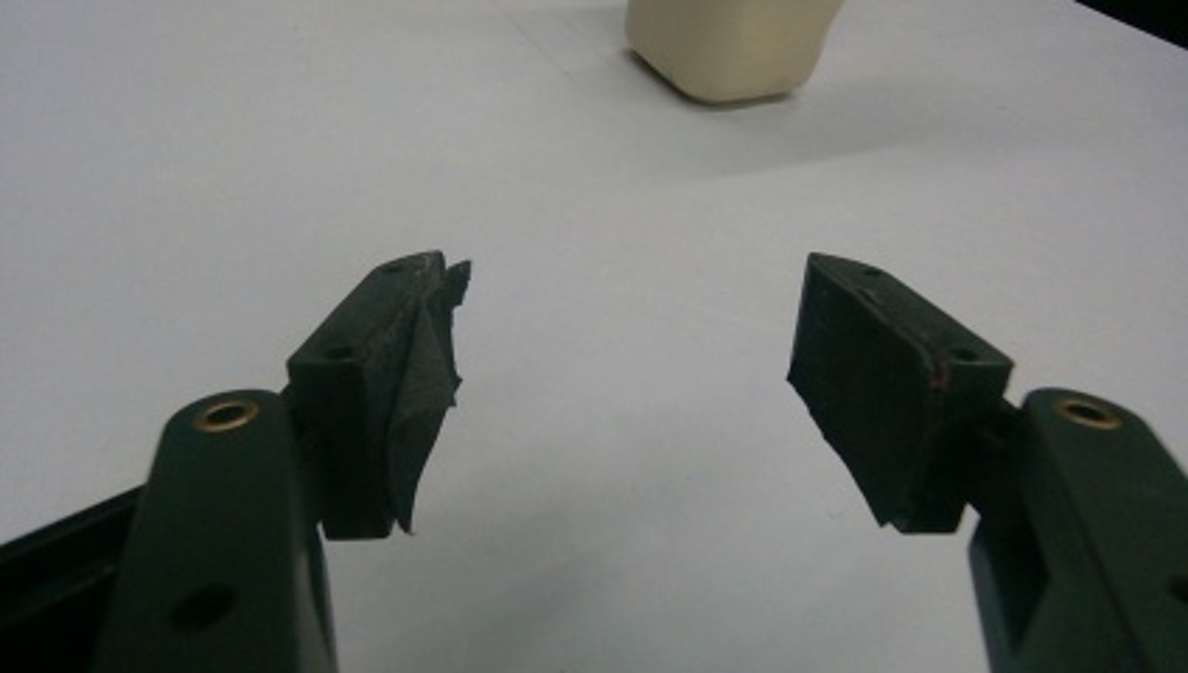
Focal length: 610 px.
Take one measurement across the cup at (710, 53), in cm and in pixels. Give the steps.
Real size ≈ 9.0 cm
Edge pixels: (634, 53), (819, 53)
Size in the image = 819 − 634 = 185 px
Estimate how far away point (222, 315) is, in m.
0.169
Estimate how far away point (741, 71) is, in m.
0.279
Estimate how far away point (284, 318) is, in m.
0.171
